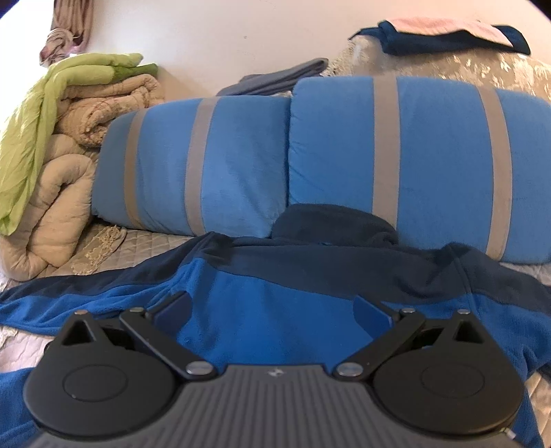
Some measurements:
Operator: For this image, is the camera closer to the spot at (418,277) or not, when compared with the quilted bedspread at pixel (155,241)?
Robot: yes
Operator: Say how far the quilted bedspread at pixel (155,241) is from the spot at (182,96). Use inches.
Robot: 24.6 in
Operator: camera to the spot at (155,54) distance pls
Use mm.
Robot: 807 mm
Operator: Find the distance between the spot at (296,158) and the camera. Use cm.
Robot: 44.5 cm
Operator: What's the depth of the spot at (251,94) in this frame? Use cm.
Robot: 55.2 cm
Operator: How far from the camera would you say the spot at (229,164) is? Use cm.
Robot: 48.0 cm
